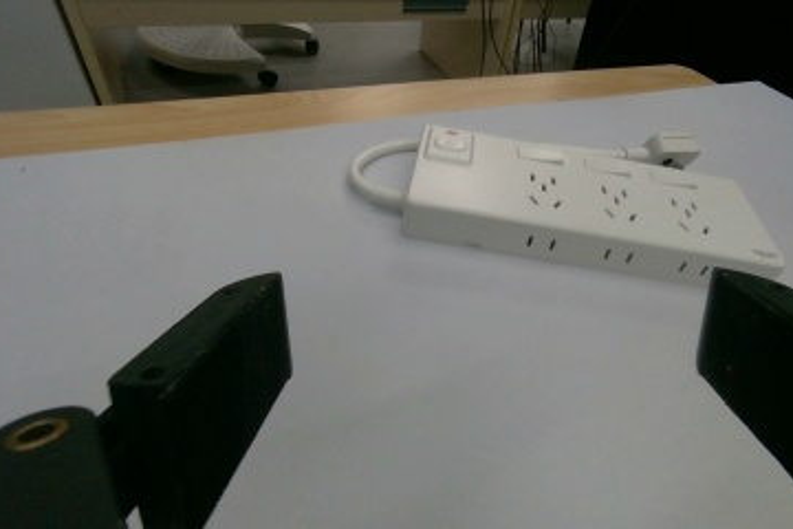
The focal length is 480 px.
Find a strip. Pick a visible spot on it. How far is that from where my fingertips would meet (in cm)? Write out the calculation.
Where the fingertips would meet: at (486, 292), depth: about 11.2 cm
Strip: at (587, 208), depth: about 26.9 cm
Forward = object depth - fingertip depth = 26.9 - 11.2 = 15.7 cm
Right of the fingertips: about 7.2 cm
Down from the fingertips: about -3.8 cm
Straight-line distance = sqrt(forward^2 + right^2 + down^2) = sqrt(15.7^2 + 7.2^2 + (-3.8)^2) = 17.7 cm
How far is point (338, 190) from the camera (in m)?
0.290
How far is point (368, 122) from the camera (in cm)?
35.3
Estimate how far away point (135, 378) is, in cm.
6.0
